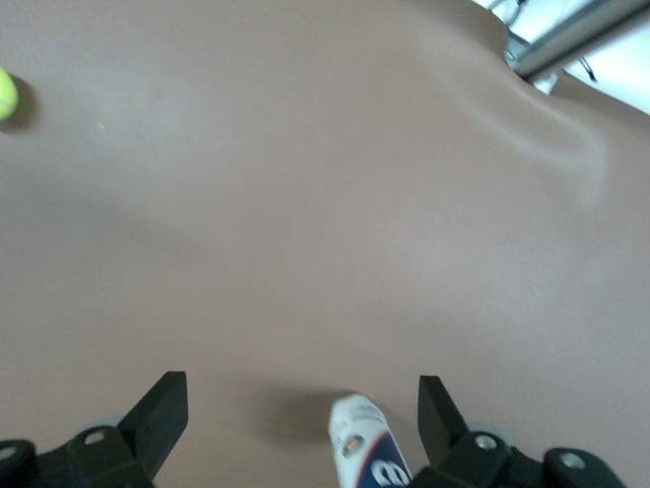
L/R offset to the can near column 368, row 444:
Right by 5.2cm.
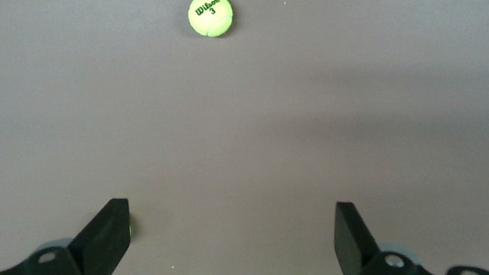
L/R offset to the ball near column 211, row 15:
Left by 5.5cm.
